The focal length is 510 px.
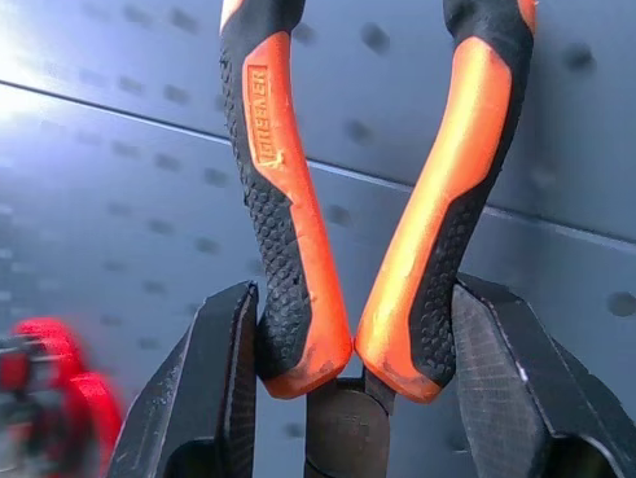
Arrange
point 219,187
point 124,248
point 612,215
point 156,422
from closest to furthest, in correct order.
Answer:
point 156,422 < point 612,215 < point 219,187 < point 124,248

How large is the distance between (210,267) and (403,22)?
97 millimetres

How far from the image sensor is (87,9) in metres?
0.195

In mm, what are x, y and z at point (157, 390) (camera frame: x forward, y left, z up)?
(68, 22, -21)

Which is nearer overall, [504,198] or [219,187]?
[504,198]

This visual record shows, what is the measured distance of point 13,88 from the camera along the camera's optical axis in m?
0.231

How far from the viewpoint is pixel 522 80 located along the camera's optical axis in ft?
0.286

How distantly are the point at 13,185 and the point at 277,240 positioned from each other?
0.211 metres

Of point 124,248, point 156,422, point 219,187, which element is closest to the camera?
point 156,422

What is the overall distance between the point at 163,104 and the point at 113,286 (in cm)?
7.6

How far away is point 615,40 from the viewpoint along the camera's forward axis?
10.9 cm

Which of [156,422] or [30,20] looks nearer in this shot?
[156,422]

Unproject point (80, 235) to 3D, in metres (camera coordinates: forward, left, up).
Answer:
(0.211, 0.100, 0.002)

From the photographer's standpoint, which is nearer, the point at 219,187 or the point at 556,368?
the point at 556,368

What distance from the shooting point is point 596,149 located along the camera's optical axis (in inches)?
4.47

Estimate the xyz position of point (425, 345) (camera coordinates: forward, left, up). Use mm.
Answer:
(84, -18, -17)

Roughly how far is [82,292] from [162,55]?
0.105m

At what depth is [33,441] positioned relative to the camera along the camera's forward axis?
0.219m

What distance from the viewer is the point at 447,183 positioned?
0.259 ft

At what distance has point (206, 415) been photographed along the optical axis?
62 millimetres

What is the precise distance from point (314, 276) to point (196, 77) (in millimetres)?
113

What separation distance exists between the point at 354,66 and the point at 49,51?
14.6 cm

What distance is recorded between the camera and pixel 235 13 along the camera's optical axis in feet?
0.271
